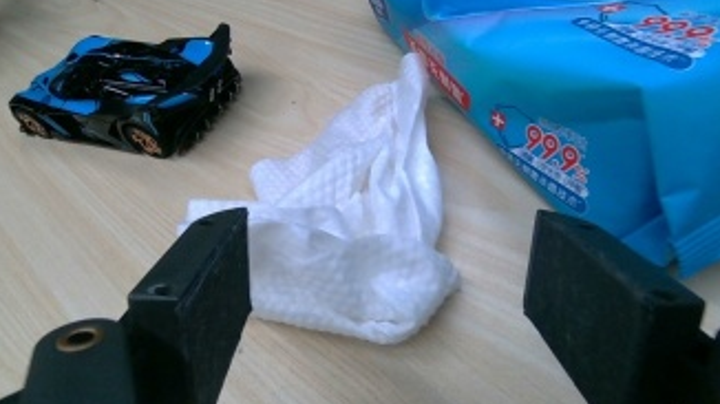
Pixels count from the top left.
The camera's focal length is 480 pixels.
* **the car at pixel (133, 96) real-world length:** 5.0 in.
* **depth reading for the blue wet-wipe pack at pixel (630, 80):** 4.6 in.
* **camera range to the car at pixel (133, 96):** 9.1 in.
